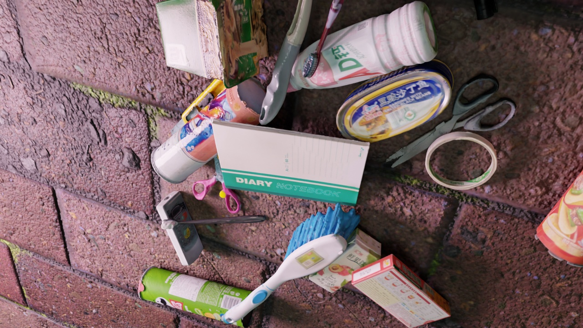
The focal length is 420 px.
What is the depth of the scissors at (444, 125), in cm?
54.0
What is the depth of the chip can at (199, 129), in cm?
63.1
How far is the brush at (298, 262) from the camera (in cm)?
69.3
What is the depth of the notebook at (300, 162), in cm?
59.8
